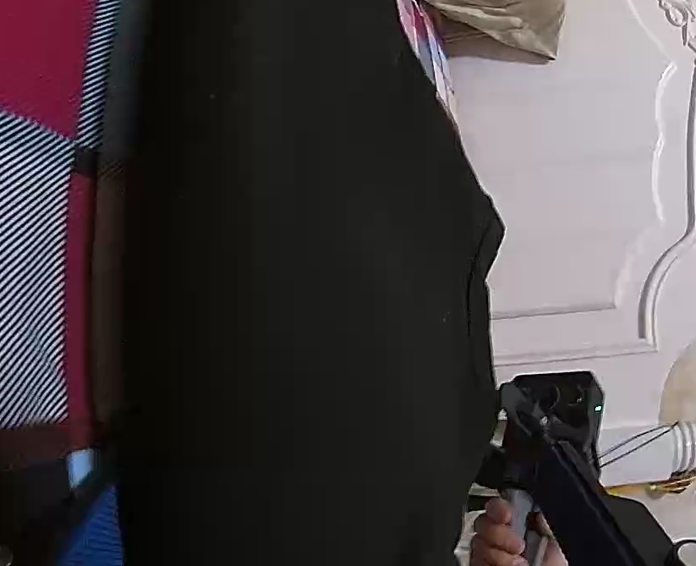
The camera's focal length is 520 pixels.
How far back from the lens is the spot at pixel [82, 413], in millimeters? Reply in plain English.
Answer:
The range from the camera to the spot at pixel [82, 413] is 92 mm.
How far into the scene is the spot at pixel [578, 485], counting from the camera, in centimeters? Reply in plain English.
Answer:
The spot at pixel [578, 485] has a depth from the camera of 8.8 cm.
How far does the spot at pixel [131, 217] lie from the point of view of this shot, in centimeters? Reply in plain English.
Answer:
The range from the camera to the spot at pixel [131, 217] is 10.2 cm.
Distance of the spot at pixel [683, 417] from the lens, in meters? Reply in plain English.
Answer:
The spot at pixel [683, 417] sits 0.642 m from the camera.
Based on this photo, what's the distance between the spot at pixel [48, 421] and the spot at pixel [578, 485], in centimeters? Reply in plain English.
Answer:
The estimated distance from the spot at pixel [578, 485] to the spot at pixel [48, 421] is 10.3 cm.
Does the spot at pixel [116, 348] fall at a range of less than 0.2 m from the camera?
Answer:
yes
